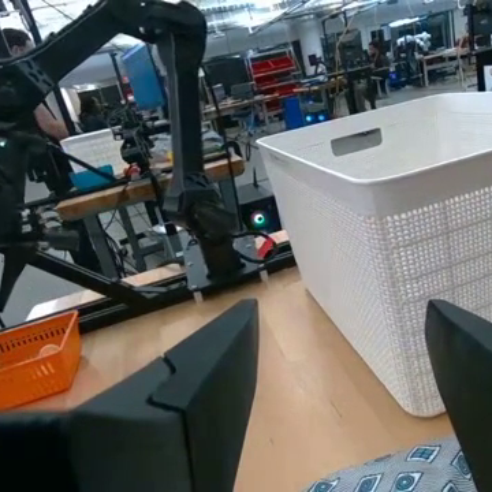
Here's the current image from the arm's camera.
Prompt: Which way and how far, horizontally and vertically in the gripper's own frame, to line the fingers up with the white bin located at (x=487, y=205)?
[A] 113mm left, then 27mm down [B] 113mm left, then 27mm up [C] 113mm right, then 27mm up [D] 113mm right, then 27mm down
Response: D

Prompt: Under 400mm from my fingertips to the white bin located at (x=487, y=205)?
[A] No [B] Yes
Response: B

